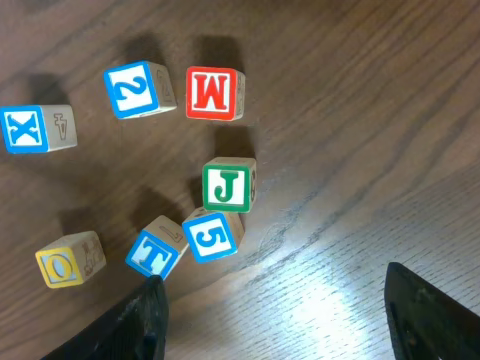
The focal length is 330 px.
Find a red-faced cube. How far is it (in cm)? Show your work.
Location: (215, 84)
Edges: (213, 119), (216, 68)
Size in pixels = √((216 − 213)² + (119 − 68)²) = 51 px
Physical size ≈ 2.9 cm
Depth = focal length × physical size ÷ size in pixels = 330 × 2.9 ÷ 51 = 18.8 cm
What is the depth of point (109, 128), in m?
0.237
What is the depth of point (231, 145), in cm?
23.0
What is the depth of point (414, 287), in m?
0.077
